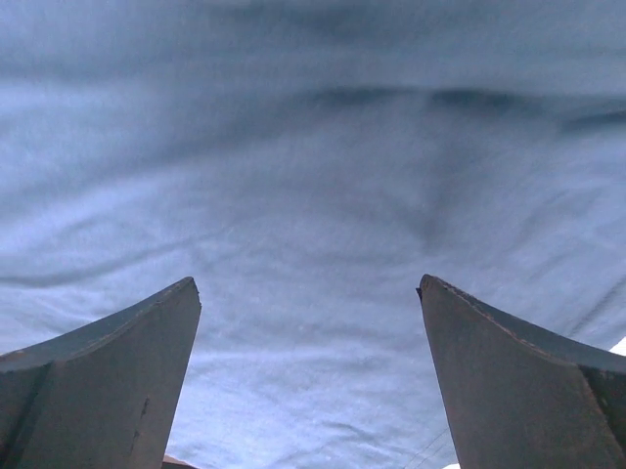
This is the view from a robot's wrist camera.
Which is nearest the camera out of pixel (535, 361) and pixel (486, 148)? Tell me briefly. Between pixel (535, 361) and pixel (486, 148), the one closer to the camera is pixel (535, 361).
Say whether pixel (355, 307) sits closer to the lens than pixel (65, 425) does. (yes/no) No
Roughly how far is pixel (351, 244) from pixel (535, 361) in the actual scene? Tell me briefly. Pixel (535, 361) lies at a distance from pixel (351, 244) of about 10.2 cm.
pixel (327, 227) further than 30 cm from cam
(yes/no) No
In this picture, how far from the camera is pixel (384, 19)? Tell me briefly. The distance from the camera to pixel (384, 19) is 12.4 cm.
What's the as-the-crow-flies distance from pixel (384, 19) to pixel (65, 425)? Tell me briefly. Pixel (384, 19) and pixel (65, 425) sit about 13.8 cm from each other.
